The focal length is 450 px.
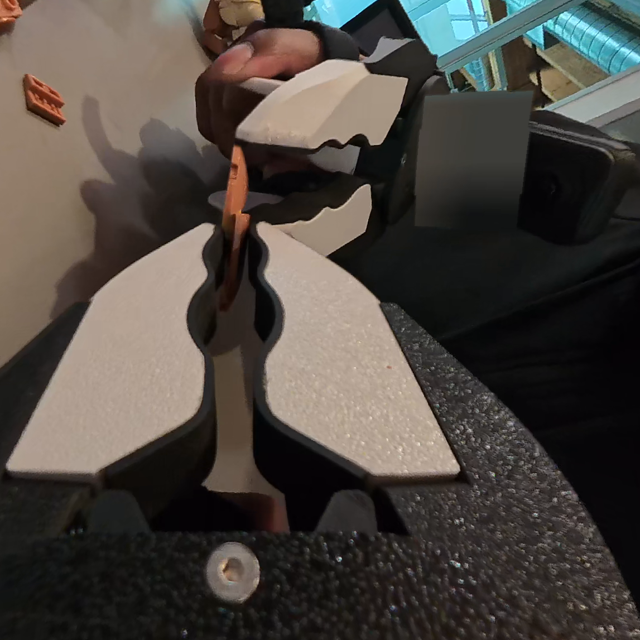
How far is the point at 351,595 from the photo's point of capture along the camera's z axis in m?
0.053

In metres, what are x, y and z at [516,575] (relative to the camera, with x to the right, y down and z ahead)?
(0.021, 0.029, 0.062)

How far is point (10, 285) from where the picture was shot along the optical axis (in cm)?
12.1

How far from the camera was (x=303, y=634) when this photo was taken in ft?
0.161

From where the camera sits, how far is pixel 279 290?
9.7cm

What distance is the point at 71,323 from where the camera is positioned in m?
0.081

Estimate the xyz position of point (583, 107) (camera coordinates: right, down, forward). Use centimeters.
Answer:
(121.5, -103.4, 228.4)

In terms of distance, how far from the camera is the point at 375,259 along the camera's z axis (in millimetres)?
349

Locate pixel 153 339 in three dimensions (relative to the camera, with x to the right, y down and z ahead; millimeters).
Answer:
(-32, 3, 81)

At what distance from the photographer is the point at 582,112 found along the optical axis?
2.279m

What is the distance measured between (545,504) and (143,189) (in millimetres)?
206

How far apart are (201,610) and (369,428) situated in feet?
0.113

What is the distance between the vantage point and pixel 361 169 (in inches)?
8.41

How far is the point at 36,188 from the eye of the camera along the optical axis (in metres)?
0.142
